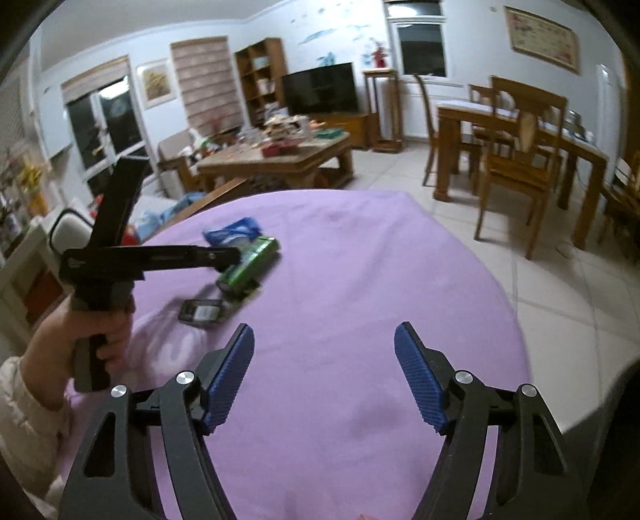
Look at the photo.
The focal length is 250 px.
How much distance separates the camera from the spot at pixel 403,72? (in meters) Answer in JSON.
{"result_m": 2.555}
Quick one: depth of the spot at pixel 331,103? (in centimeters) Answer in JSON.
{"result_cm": 306.0}
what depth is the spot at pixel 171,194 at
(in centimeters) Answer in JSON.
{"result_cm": 306.8}
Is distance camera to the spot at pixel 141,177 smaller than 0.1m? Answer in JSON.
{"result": false}
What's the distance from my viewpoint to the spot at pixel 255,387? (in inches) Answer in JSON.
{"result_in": 6.7}
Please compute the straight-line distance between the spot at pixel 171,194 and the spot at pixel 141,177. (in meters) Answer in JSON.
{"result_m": 3.700}
